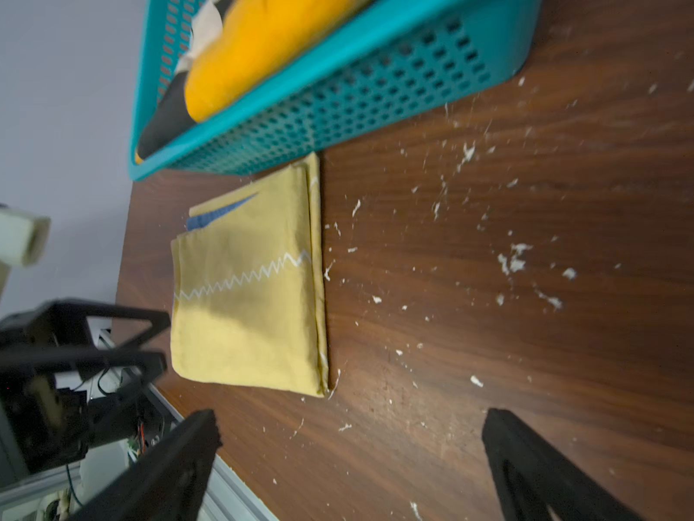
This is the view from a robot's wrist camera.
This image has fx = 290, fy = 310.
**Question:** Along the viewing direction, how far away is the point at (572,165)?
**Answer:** 15.6 centimetres.

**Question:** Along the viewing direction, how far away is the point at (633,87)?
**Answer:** 14.6 centimetres.

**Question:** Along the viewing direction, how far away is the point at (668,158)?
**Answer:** 13.7 centimetres.

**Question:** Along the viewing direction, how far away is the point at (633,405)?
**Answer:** 13.3 centimetres.

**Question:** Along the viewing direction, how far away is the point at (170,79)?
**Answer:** 29.1 centimetres.

